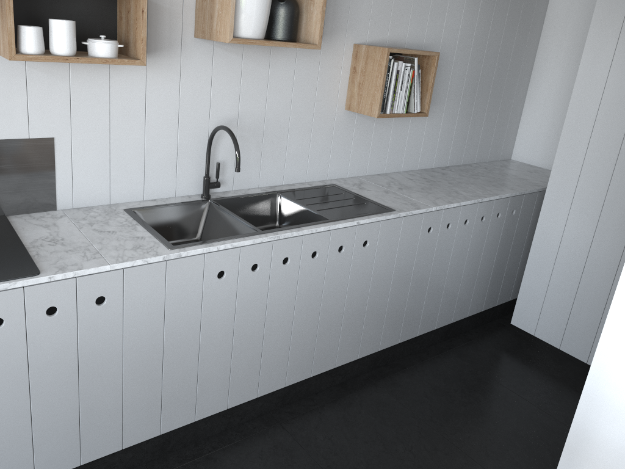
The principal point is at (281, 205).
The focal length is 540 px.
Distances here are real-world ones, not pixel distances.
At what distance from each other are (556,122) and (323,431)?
8.92 ft

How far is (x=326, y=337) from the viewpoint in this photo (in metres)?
2.53

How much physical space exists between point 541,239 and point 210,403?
205 cm

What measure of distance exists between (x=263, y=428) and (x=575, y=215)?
77.0 inches

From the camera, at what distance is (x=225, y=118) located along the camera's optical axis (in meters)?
2.50

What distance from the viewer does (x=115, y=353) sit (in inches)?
73.8

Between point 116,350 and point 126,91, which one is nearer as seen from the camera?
point 116,350

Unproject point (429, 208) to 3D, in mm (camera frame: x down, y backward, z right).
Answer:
(15, -2691, 739)

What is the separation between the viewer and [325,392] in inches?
104

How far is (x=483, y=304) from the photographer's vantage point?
10.9 ft

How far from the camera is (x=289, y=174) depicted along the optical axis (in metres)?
2.84

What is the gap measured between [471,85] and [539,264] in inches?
48.1

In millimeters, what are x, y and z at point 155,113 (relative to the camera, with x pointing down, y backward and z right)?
(-392, -2291, -534)

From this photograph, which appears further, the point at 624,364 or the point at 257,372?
the point at 257,372

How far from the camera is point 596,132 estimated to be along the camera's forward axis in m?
2.76

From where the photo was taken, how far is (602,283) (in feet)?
9.23

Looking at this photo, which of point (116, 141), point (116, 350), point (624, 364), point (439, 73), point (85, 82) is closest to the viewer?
point (624, 364)

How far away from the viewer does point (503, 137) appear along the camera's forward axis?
3.92 metres

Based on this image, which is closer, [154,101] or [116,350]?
[116,350]

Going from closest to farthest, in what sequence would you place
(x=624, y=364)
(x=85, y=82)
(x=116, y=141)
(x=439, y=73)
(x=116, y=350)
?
(x=624, y=364) → (x=116, y=350) → (x=85, y=82) → (x=116, y=141) → (x=439, y=73)

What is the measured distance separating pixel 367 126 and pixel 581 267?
4.52ft

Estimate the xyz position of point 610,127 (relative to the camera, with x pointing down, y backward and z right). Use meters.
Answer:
(-0.39, -2.70, 1.64)

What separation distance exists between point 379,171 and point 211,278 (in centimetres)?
157
